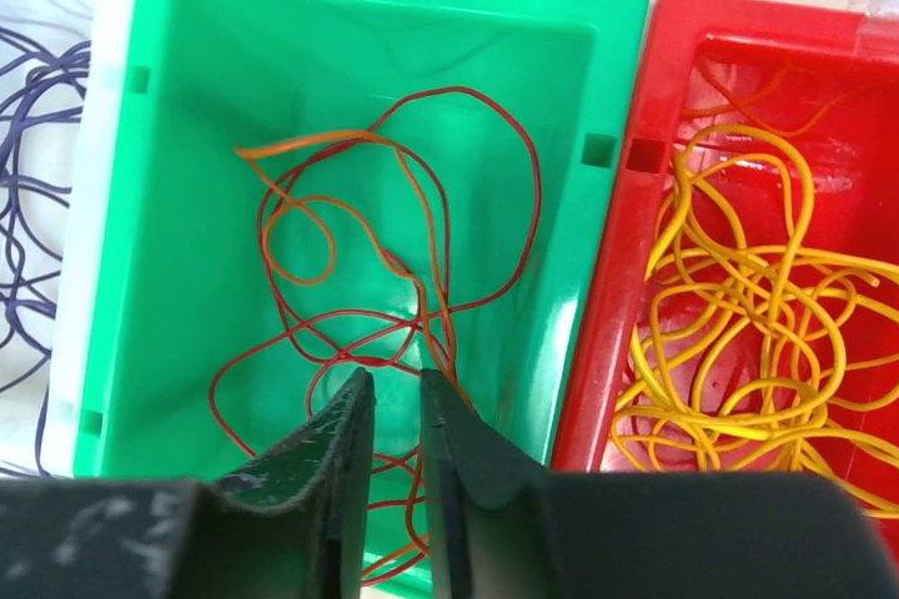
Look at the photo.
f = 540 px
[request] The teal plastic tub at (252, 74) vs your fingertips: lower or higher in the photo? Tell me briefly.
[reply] In the photo, the teal plastic tub at (252, 74) appears higher than the fingertips.
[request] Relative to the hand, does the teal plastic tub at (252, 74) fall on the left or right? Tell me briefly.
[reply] That's left.
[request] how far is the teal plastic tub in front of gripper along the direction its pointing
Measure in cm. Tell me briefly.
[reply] Something like 7.9 cm.
